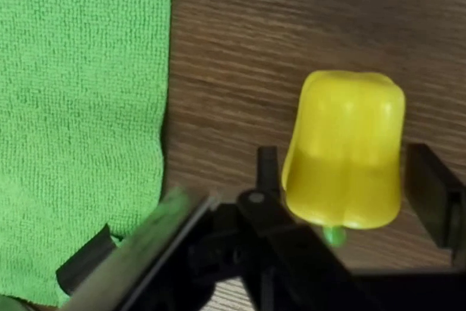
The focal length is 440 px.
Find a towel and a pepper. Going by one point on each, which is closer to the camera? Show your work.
Towel: pixel (59, 59), depth: about 21.3 cm
Pepper: pixel (347, 130), depth: about 15.9 cm
Comparison: 15.9 < 21.3
Closer to the camera: pepper
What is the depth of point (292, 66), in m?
0.198
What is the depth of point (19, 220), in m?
0.244
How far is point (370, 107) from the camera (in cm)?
15.8
